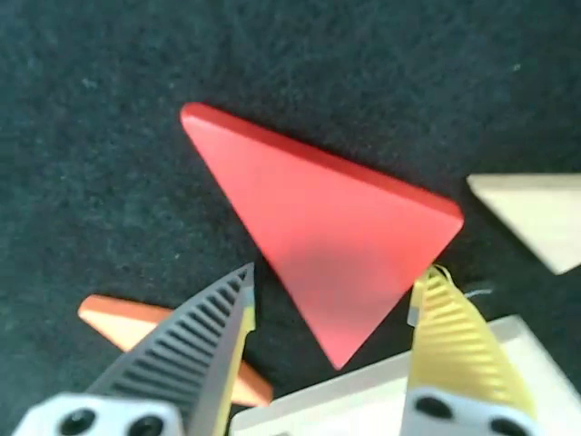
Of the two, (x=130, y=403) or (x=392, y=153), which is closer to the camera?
(x=130, y=403)

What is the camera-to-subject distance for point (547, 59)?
7.8 cm

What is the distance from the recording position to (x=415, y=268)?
0.11 metres

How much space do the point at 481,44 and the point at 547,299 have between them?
0.244ft

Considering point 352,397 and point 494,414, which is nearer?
point 494,414

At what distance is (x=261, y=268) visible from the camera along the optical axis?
0.399 feet

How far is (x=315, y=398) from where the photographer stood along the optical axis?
146 mm

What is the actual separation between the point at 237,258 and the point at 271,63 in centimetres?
5.6

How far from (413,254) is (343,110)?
41 millimetres

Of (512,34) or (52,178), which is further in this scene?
(52,178)

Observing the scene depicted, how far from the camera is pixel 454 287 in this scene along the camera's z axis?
0.351ft

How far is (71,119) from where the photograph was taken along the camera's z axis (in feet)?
0.32

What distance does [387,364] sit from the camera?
0.453 ft

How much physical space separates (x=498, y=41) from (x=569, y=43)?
0.01 m

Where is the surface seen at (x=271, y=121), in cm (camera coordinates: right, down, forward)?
(-0.2, -2.1, 9.3)

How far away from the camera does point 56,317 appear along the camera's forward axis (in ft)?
0.48

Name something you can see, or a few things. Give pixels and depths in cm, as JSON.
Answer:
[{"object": "red triangle", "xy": [327, 232], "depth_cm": 10.4}]

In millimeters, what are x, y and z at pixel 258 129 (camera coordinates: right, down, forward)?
(-5, -19, 93)
